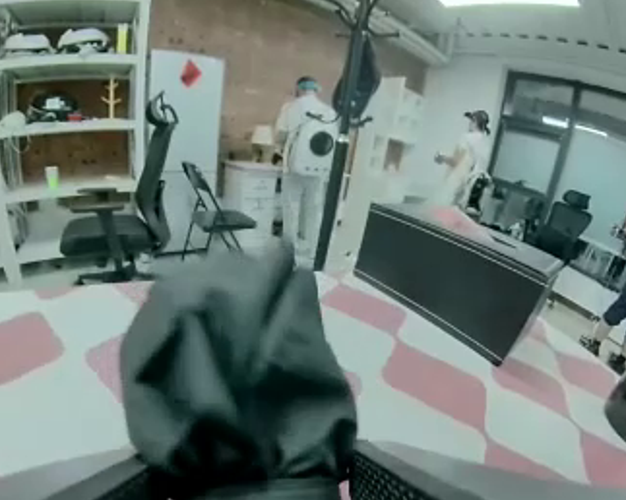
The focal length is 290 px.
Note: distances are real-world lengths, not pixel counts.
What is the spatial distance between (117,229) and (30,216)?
143.7 centimetres

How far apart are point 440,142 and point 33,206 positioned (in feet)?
16.318

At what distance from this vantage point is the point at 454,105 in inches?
159.35

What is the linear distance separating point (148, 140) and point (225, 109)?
1.016 meters

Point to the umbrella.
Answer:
[239,378]

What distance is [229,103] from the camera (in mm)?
2704

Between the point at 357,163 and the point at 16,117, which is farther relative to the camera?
the point at 357,163

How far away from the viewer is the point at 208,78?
6.362 feet

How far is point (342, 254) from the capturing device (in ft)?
10.233

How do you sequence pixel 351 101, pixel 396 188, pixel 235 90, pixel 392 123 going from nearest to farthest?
pixel 351 101
pixel 235 90
pixel 392 123
pixel 396 188

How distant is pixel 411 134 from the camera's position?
4062mm

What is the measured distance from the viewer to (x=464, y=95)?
392.8cm

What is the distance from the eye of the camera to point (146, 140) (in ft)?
6.059

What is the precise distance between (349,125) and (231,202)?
1998mm

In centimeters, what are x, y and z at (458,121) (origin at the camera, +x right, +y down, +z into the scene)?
(210.4, -188.0, 404.8)

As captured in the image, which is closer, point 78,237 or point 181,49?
point 78,237

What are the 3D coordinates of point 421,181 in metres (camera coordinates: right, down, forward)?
(1.671, -1.075, 4.512)

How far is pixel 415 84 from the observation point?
4.155 m
